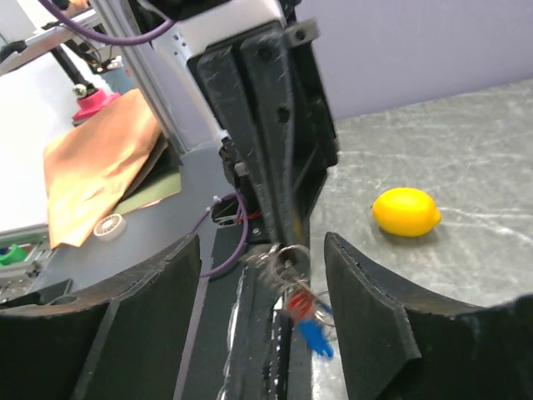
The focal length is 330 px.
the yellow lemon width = 0.085 metres
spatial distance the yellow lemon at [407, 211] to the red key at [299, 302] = 0.298 metres
